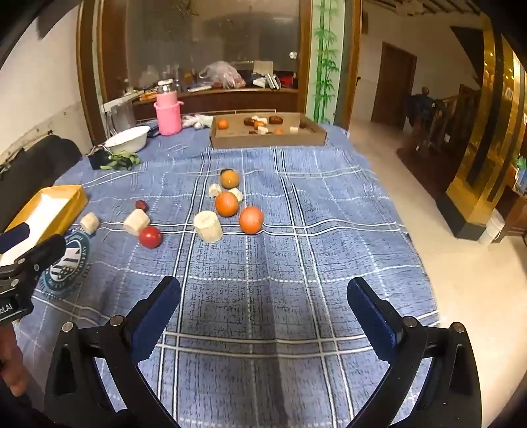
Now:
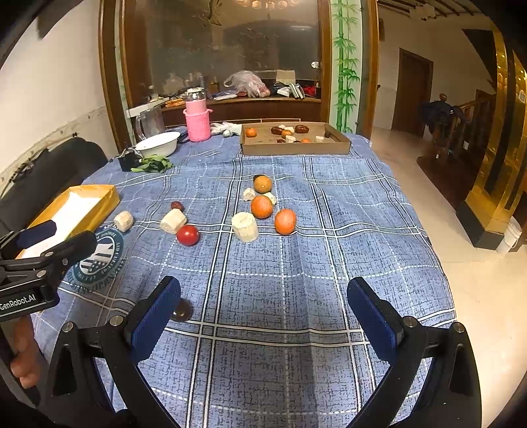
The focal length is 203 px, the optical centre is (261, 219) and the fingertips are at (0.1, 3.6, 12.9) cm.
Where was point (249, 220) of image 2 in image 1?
[212, 219]
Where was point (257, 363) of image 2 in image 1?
[222, 376]
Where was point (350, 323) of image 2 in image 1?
[321, 332]
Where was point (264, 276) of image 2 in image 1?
[227, 280]
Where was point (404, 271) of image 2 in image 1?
[382, 273]
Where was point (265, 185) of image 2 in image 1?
[231, 180]
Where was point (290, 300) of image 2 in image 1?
[255, 306]
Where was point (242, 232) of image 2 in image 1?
[204, 233]
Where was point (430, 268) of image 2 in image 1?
[411, 268]
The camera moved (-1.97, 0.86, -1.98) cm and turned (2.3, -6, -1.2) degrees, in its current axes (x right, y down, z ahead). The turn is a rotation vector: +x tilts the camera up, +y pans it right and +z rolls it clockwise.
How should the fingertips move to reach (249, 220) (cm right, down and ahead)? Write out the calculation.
Same point in image 1: (212, 219)
Lens distortion: too large to triangulate
Depth ≈ 27.3 cm
Right of the camera = (x − centre x) × depth ÷ focal length = (249 − 261) × 27.3 ÷ 203 = -1.6 cm
Down from the camera = (y − centre y) × depth ÷ focal length = (220 − 219) × 27.3 ÷ 203 = 0.1 cm
From the fingertips = (right, down, depth) − fingertips = (-1.6, 0.1, 27.3) − (0.1, 3.6, 12.9) = (-1.7, -3.5, 14.4) cm
Between the fingers? no
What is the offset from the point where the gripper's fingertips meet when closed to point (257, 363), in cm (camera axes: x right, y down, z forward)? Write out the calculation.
Same point in image 1: (222, 376)
Lens distortion: too large to triangulate
Depth ≈ 15.5 cm
Right of the camera ≈ -0.4 cm
Down from the camera ≈ 13.5 cm
From the fingertips = (right, down, depth) − fingertips = (-0.4, 13.5, 15.5) − (0.1, 3.6, 12.9) = (-0.5, 9.9, 2.6) cm
Between the fingers? no
